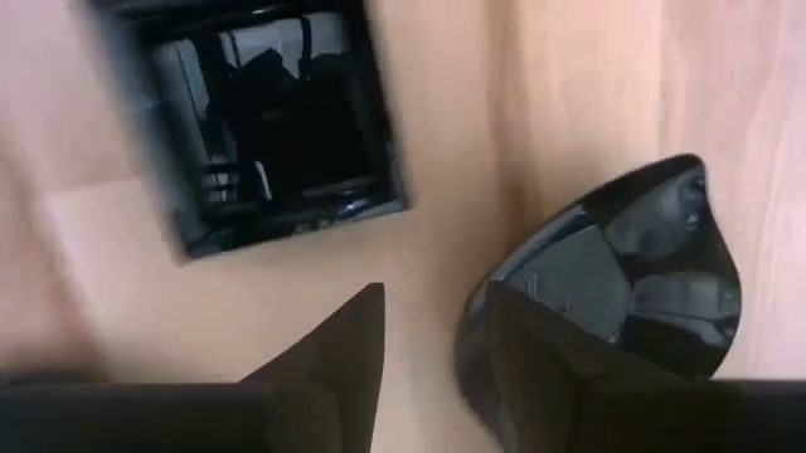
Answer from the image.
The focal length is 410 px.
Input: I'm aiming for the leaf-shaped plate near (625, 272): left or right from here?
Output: right
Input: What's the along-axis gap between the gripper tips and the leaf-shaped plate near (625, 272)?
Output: about 0.007 m
